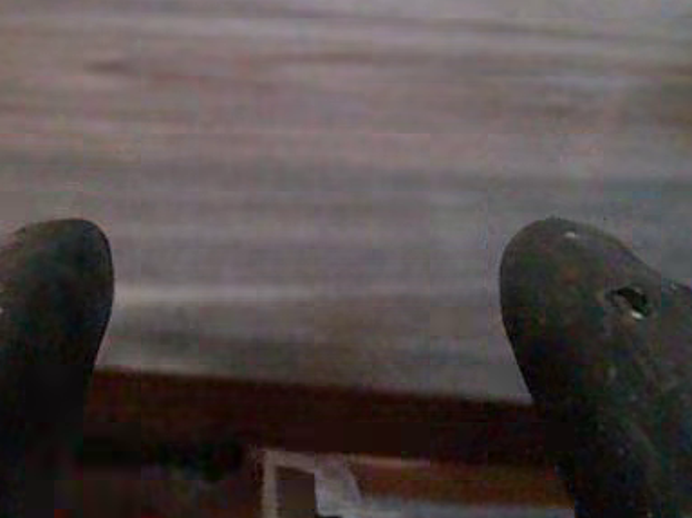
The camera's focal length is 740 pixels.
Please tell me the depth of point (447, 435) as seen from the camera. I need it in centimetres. Approx. 16 cm.
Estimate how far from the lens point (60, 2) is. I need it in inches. Approx. 11 in.
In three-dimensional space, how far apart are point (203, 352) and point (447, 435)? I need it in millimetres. Approx. 52 mm.
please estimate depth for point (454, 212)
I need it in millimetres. Approx. 195 mm.
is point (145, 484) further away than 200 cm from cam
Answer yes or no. No.
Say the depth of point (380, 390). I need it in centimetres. Approx. 15 cm.
